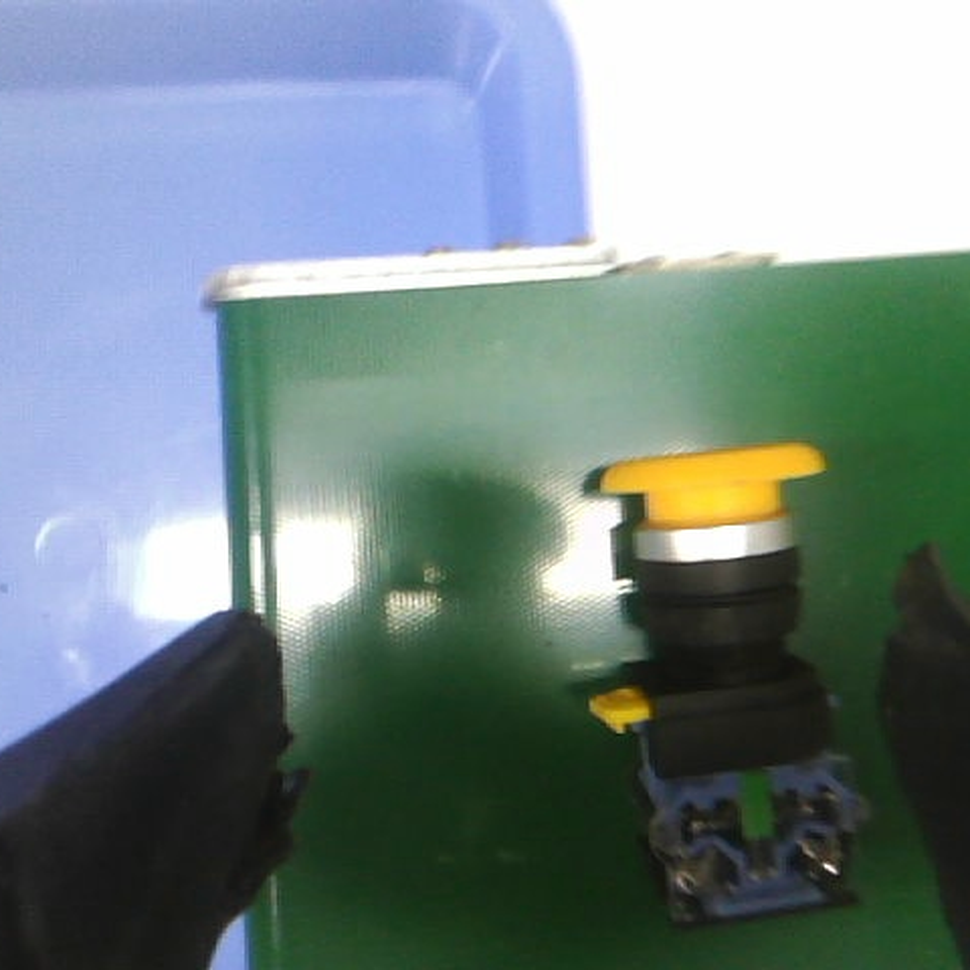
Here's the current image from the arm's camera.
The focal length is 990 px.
Input: Measured against the green conveyor belt at (441, 809), does the button at (716, 607) sit left or right in the frame?
Output: right
Input: to avoid bumping into the blue bin at (81, 302), should the gripper go left or right?
Output: right
Input: Suppose the button at (716, 607) doesn't move. Would the blue bin at (81, 302) have to travel farther from the camera or closer to the camera to reach it?
Output: closer
